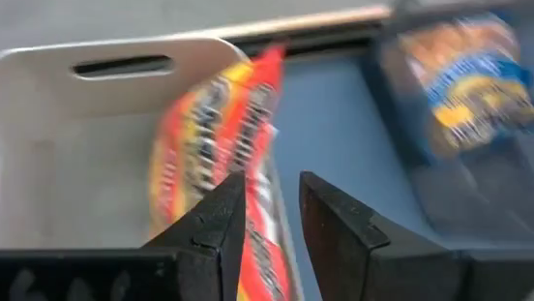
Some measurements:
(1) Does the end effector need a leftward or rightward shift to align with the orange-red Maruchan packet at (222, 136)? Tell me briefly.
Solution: With the gripper as reference, the orange-red Maruchan packet at (222, 136) sits to the left.
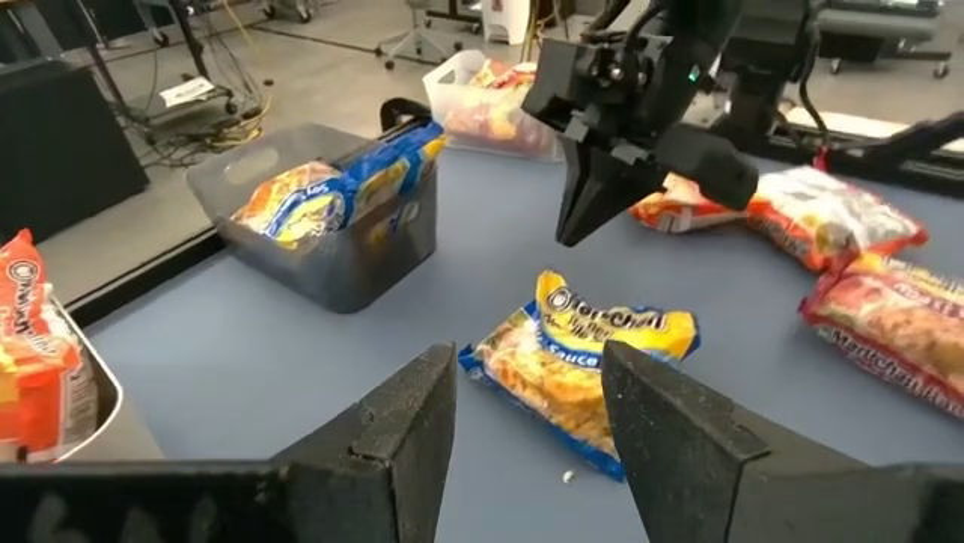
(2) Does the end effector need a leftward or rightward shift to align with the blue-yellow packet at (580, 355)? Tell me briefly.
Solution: With the gripper as reference, the blue-yellow packet at (580, 355) sits to the right.
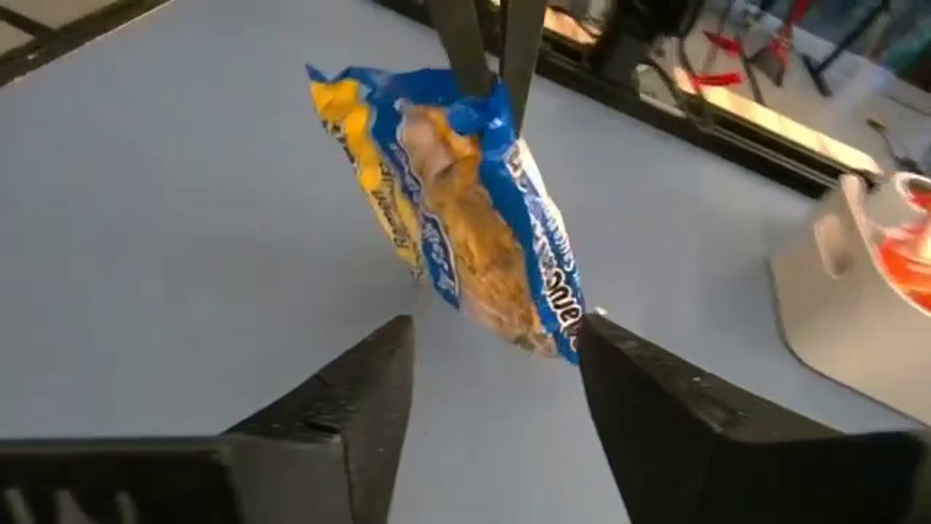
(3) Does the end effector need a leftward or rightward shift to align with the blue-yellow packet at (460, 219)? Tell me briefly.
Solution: With the gripper as reference, the blue-yellow packet at (460, 219) sits to the left.
